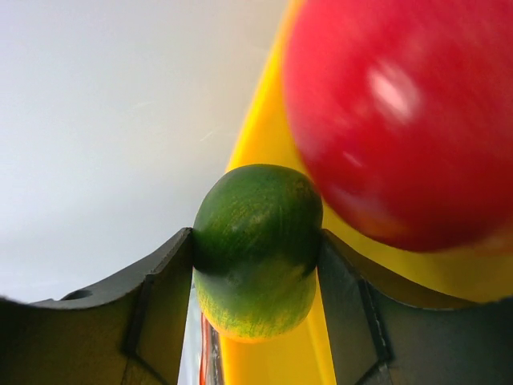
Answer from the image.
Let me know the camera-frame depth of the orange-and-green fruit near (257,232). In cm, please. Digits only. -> 11.8
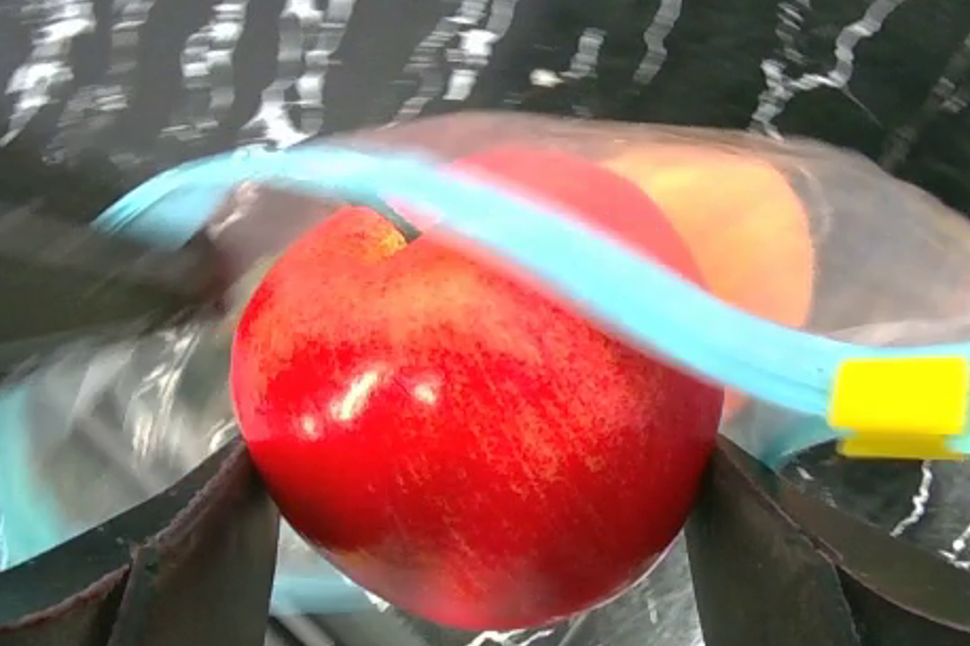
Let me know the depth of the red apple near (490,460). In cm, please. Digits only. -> 10.7
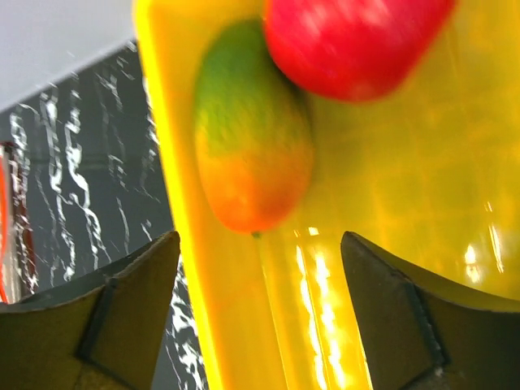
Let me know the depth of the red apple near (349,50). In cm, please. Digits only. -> 12.2
